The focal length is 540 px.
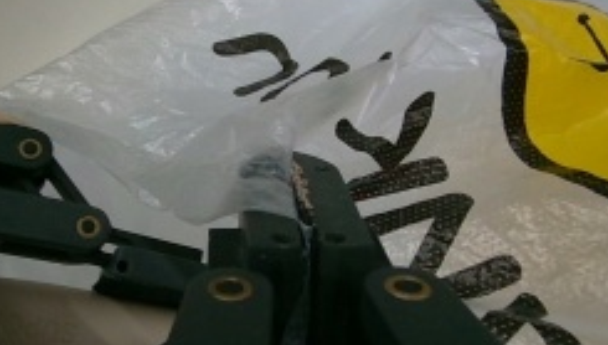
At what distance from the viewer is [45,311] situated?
0.125 meters

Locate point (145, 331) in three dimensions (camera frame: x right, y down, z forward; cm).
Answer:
(-3.8, 3.8, 12.7)

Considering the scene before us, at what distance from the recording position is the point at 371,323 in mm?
69

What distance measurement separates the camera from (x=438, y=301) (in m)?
0.071

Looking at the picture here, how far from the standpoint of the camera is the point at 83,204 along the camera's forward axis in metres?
0.124

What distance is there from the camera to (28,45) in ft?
0.720

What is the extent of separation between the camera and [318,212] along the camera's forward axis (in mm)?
90

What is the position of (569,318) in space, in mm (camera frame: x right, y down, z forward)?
(72, 40, 161)

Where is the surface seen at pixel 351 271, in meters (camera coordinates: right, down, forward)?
(0.006, 0.014, 0.080)

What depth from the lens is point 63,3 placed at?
8.66 inches

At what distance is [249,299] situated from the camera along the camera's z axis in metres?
0.069

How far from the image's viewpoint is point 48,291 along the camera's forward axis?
0.128 meters
